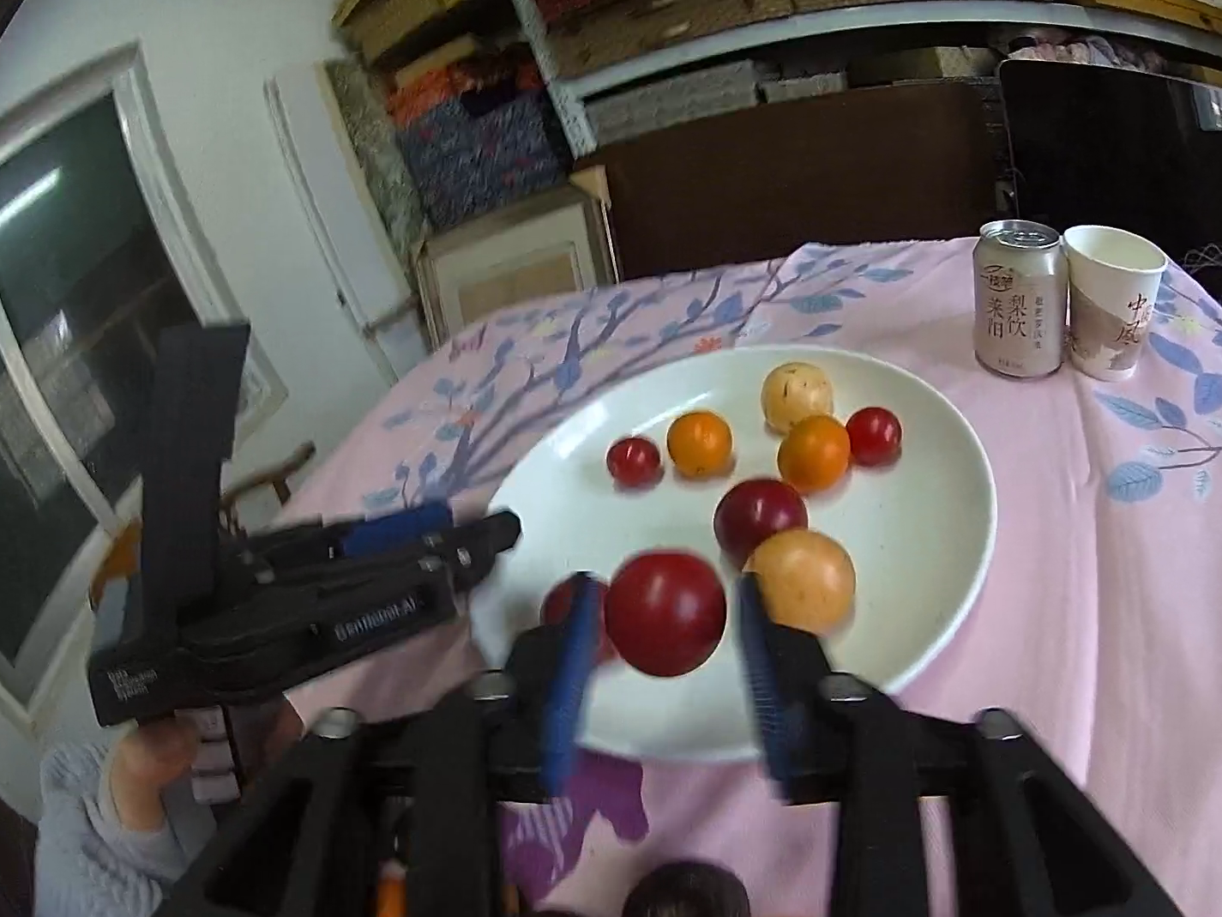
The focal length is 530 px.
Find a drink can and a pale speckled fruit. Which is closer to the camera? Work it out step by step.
Drink can: pixel (1020, 258), depth: about 24.1 cm
Pale speckled fruit: pixel (797, 390), depth: about 28.5 cm
Compare the depths: 24.1 < 28.5
Closer to the camera: drink can
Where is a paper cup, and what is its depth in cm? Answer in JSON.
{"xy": [1116, 335], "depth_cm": 22.6}
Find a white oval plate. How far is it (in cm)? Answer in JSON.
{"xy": [916, 526], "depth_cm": 22.1}
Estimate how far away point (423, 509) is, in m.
0.232
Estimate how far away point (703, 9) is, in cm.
76.6
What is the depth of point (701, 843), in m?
0.152
